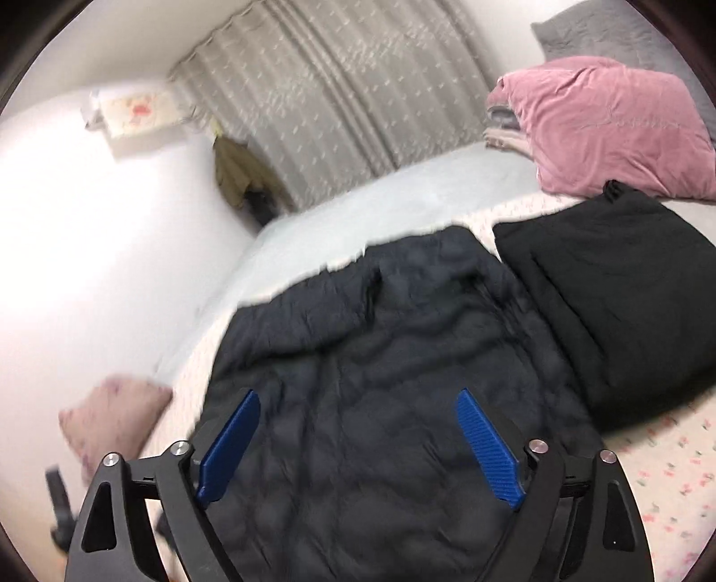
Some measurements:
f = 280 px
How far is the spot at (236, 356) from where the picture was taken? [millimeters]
467 mm
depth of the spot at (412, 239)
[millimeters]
495 mm
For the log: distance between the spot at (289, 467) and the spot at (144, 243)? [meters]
1.856 m
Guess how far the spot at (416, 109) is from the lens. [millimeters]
1772 mm
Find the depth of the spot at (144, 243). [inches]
54.1 in
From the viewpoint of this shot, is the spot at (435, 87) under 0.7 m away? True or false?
False
